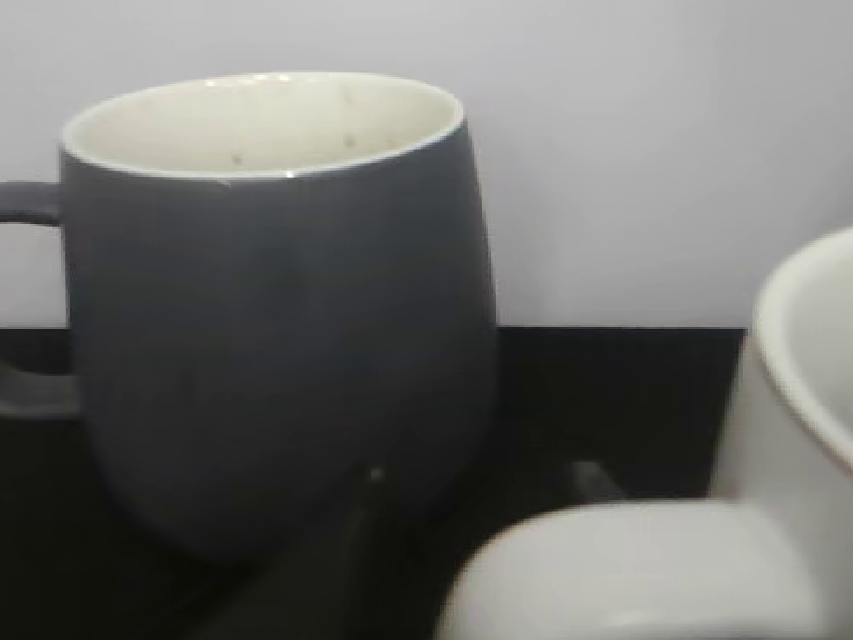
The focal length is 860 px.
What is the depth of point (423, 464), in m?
0.158
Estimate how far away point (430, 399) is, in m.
0.154
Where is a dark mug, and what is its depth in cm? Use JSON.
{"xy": [282, 285], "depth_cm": 13.2}
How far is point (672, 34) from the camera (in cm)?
20.9
